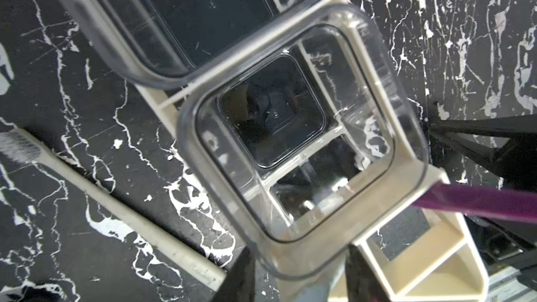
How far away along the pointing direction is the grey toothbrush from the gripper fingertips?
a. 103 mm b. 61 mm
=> b
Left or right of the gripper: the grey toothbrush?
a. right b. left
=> b
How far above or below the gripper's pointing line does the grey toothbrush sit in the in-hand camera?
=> up: 12 mm
